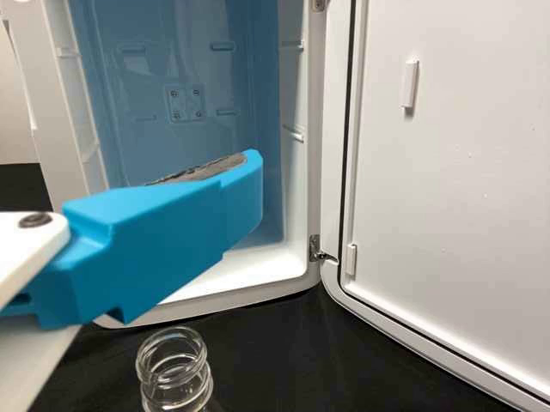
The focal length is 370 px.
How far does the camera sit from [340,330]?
15.32 inches

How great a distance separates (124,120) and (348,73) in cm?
31.1

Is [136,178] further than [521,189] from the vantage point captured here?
Yes

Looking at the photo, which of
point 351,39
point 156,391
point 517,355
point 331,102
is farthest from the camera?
point 331,102

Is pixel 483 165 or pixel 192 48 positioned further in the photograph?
pixel 192 48

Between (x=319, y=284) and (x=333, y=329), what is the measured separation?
0.071 m

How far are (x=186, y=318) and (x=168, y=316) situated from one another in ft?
0.067

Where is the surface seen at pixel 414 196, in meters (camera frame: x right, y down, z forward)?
(0.119, -0.009, 0.314)

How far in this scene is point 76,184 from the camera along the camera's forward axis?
1.052 ft

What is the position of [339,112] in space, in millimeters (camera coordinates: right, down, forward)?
(63, -88, 349)

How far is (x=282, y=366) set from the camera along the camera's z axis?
350 mm

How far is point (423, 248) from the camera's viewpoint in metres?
0.320

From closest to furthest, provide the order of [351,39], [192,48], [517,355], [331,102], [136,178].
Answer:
1. [517,355]
2. [351,39]
3. [331,102]
4. [192,48]
5. [136,178]

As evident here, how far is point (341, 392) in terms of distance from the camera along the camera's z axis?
12.71 inches

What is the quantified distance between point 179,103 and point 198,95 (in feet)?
0.090

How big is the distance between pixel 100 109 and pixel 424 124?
1.280 ft

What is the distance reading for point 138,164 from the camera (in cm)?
52.7

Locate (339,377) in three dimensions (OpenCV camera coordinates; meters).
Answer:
(0.061, 0.152, 0.337)

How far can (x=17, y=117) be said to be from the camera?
3.179 ft

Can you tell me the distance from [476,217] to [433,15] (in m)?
0.149

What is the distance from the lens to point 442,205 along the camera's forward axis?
0.974 feet

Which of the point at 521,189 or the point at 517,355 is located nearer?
the point at 521,189

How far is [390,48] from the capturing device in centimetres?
29.7
